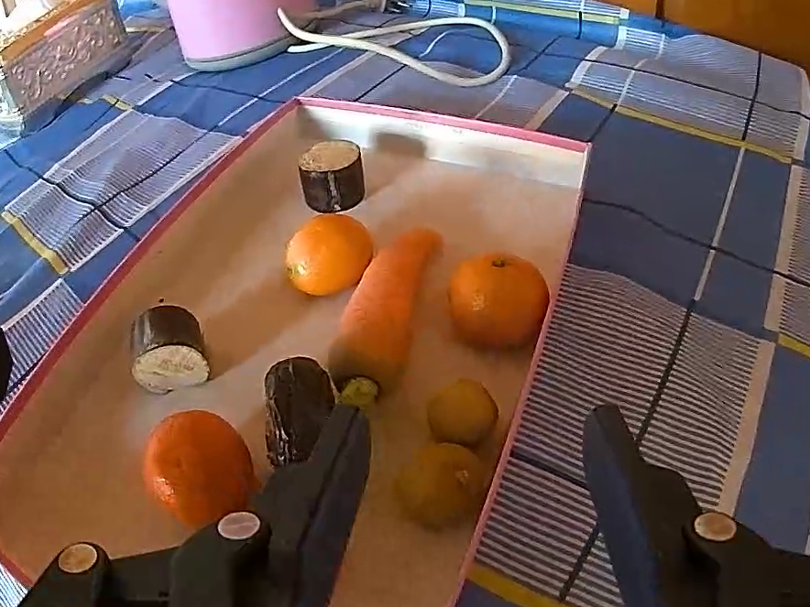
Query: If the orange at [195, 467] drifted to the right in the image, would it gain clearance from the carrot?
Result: no
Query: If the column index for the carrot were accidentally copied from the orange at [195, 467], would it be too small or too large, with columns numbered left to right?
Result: too small
